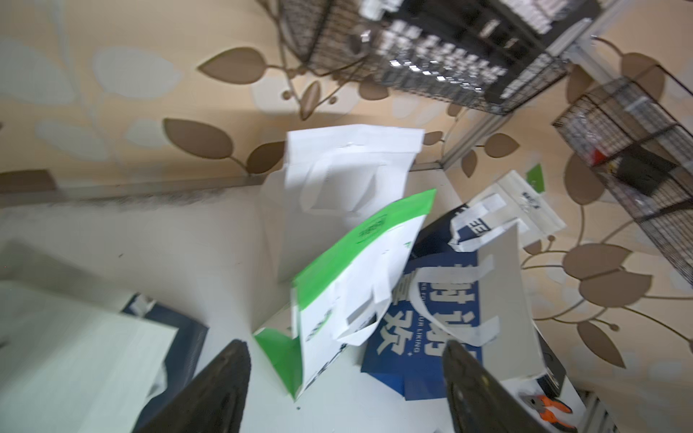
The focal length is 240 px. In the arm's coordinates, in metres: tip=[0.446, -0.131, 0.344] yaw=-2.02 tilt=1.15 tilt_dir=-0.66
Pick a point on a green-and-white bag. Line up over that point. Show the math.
Green-and-white bag: pixel (333, 314)
Spot straight below the gripper: (245, 391)
Error right in the image: about 0.054 m
Error up in the image: about 0.056 m
Image right, in the arm's axes = (cos(yaw), sin(yaw)) = (cos(-2.02), sin(-2.02)) = (-0.434, -0.901)
Image up, in the arm's axes = (-sin(yaw), cos(yaw)) = (0.901, -0.434)
Move = error right * image right + error up * image up = 0.054 * (-0.434, -0.901) + 0.056 * (0.901, -0.434) = (0.027, -0.073) m
Target = tip + move = (0.446, -0.131) + (0.027, -0.073) = (0.473, -0.204) m
Length of the move = sqrt(0.027^2 + (-0.073)^2) = 0.078 m
Lined up before moving (within 0.02 m)? 0.078 >= 0.02, so no
